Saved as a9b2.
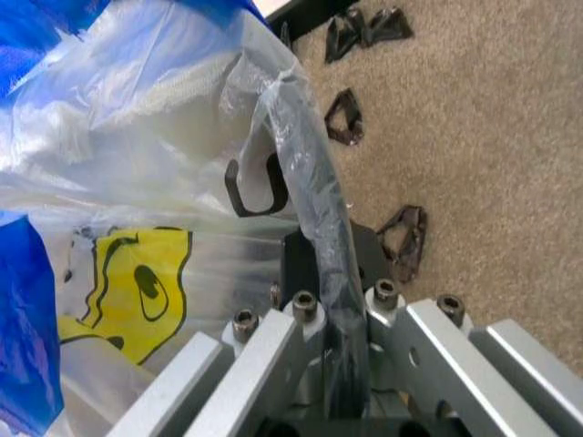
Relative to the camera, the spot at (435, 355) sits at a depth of 6.9 cm.
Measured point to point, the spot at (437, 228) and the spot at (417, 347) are 28.5 cm apart.
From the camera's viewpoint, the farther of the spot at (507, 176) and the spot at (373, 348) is the spot at (507, 176).
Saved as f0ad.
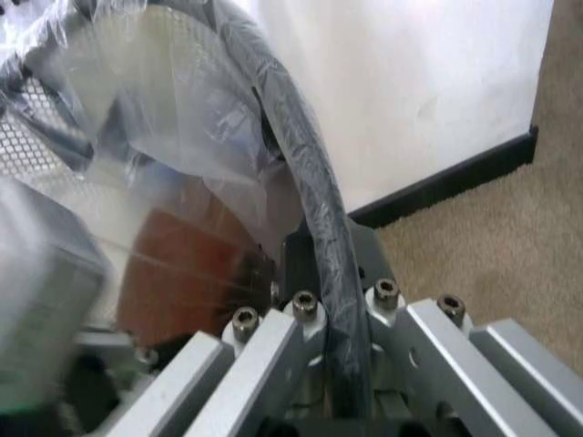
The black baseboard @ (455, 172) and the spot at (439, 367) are 52.7 cm apart.
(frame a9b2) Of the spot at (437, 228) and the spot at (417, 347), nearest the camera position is the spot at (417, 347).
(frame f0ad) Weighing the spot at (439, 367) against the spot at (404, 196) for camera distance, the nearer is the spot at (439, 367).
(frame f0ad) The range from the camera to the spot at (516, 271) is 43.6 cm.
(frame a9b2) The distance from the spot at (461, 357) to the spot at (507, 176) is 31.0 cm.
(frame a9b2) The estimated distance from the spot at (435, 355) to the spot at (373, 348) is 2.3 cm.
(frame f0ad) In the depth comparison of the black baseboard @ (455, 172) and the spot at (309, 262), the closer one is the spot at (309, 262).
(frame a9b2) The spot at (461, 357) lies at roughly 6.6 cm from the camera.
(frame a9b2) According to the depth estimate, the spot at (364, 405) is 8.9 cm from the camera.
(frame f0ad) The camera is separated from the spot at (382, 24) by 38.1 cm.
